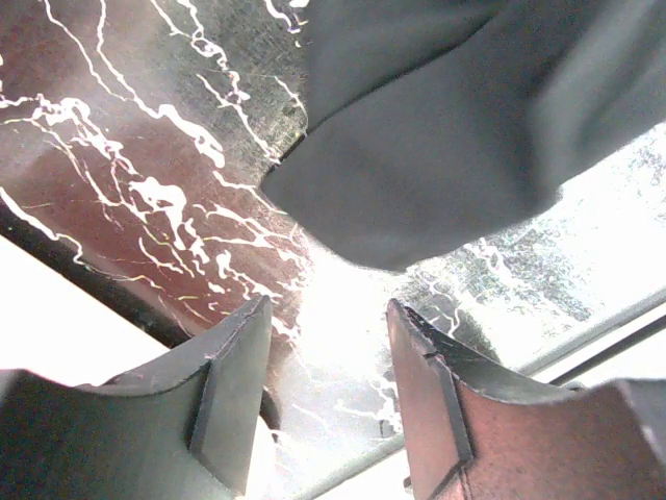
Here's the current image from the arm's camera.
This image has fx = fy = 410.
Question: how far away is the spot at (390, 272) from the camera in this shot
a) 304 mm
b) 140 mm
c) 65 mm
Answer: a) 304 mm

Question: Figure out whether the spot at (642, 260) or the spot at (580, 367) is nearer the camera.
a) the spot at (580, 367)
b) the spot at (642, 260)
Answer: b) the spot at (642, 260)

Question: Between the spot at (272, 224) and the spot at (469, 478), which is nearer the lens?
a) the spot at (469, 478)
b) the spot at (272, 224)
Answer: a) the spot at (469, 478)

Question: camera to the spot at (411, 257) distance pls
a) 163 mm
b) 89 mm
c) 297 mm
Answer: c) 297 mm

Question: What is the direct line distance between the spot at (411, 257) and the spot at (469, 478)?
a) 360 mm
b) 235 mm
c) 153 mm
d) 100 mm
Answer: b) 235 mm

Question: The spot at (10, 170) is how far from the spot at (580, 367)?
a) 1802 mm
b) 464 mm
c) 914 mm
d) 3552 mm
Answer: b) 464 mm

